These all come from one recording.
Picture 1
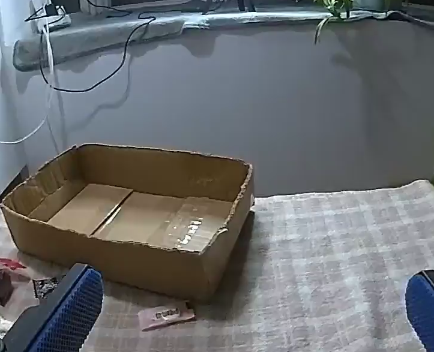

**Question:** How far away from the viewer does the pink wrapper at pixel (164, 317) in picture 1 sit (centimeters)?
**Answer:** 31.0 centimetres

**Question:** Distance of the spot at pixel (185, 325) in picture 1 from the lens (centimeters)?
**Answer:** 30.3 centimetres

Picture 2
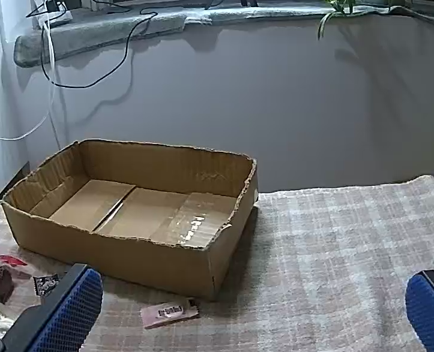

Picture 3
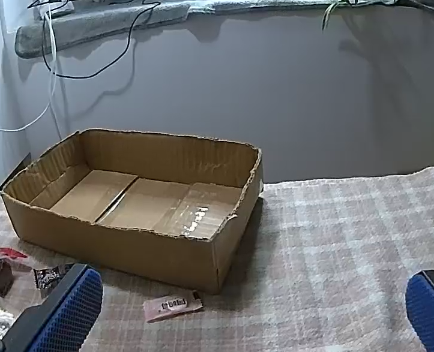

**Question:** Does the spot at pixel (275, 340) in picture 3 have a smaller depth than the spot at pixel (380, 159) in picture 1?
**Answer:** Yes

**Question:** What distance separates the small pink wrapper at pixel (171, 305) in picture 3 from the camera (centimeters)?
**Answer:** 30.0 centimetres

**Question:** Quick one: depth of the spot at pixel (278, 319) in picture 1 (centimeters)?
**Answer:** 30.0 centimetres

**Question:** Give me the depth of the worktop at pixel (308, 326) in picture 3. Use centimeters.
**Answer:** 27.1 centimetres

